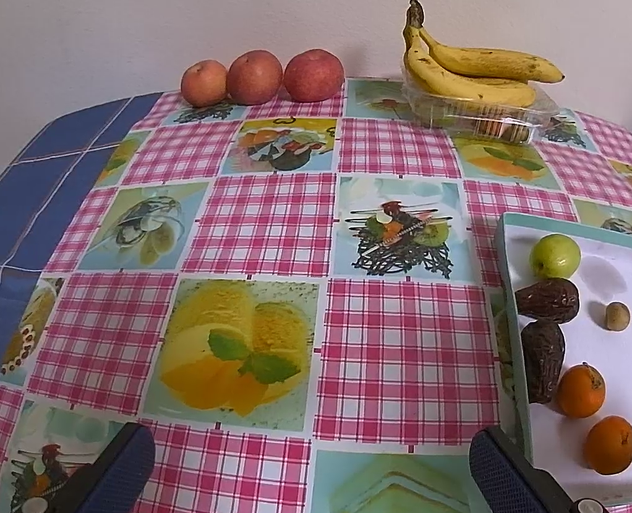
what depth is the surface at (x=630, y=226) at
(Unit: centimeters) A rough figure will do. 31
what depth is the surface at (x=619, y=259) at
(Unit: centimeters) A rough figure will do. 29
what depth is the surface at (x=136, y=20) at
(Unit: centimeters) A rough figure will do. 48
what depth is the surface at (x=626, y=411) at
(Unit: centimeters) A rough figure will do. 20
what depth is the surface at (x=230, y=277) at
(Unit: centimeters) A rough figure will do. 30
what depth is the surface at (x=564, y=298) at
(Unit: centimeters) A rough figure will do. 24
